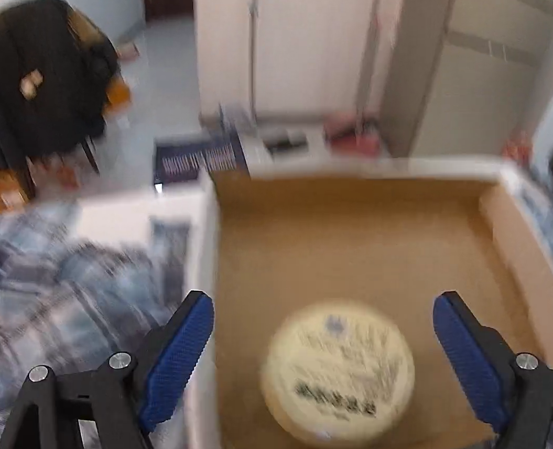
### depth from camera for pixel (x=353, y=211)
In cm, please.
Approx. 24.3 cm.

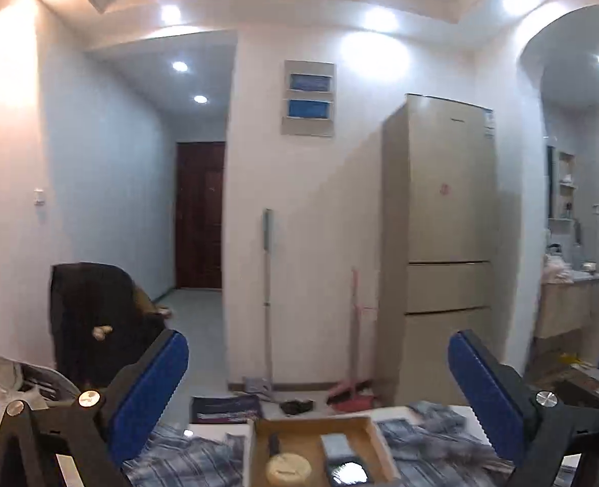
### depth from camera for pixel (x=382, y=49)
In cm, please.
Approx. 176.7 cm.

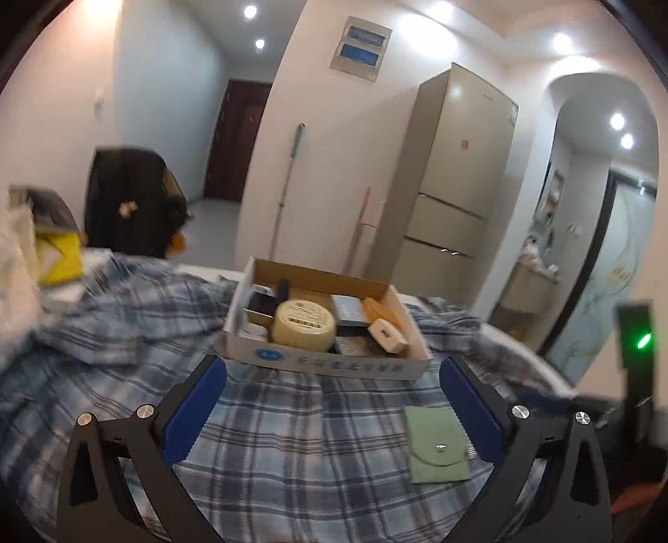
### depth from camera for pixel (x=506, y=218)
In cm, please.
Approx. 143.7 cm.

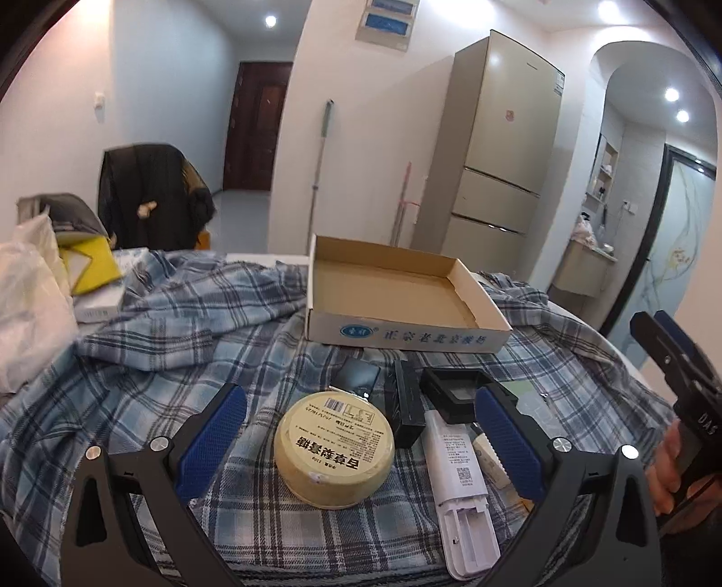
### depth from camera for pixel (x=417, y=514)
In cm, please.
Approx. 14.0 cm.

